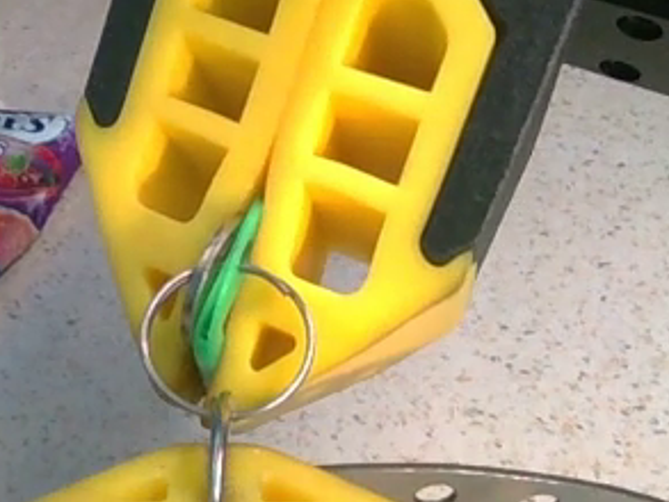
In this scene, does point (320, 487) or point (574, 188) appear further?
point (574, 188)

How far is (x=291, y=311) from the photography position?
10.3cm

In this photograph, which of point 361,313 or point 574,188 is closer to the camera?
point 361,313

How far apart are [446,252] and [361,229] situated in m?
0.011

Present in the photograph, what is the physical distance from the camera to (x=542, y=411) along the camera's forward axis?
0.361 meters

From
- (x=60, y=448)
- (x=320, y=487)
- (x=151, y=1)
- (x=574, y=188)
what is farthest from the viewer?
(x=574, y=188)

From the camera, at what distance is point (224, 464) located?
85 mm

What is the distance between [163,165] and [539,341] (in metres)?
0.300

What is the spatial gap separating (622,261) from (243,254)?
34.6 cm

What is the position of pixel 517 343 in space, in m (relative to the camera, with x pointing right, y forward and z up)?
(0.074, 0.387, -0.037)

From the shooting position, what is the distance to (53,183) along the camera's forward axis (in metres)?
0.466

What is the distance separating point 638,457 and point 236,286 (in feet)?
0.909

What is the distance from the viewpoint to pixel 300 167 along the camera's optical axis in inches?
3.96

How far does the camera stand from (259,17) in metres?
0.109

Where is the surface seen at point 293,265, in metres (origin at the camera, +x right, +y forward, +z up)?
(-0.005, 0.105, -0.002)

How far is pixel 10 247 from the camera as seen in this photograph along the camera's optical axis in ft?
1.444

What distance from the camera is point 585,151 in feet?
1.571

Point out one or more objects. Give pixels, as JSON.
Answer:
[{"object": "small split ring", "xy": [144, 345]}]
